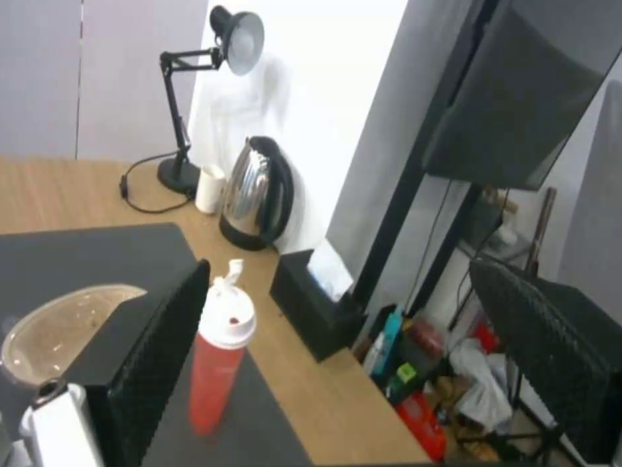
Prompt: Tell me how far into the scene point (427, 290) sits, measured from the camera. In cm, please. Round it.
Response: Roughly 137 centimeters

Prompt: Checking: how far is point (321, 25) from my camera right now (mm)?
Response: Roughly 850 millimeters

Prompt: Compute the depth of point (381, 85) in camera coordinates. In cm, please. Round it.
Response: Roughly 74 centimeters

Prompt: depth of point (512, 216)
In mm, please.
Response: Roughly 2310 millimeters

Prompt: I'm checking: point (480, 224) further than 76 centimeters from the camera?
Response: Yes

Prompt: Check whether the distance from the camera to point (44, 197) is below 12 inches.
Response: No

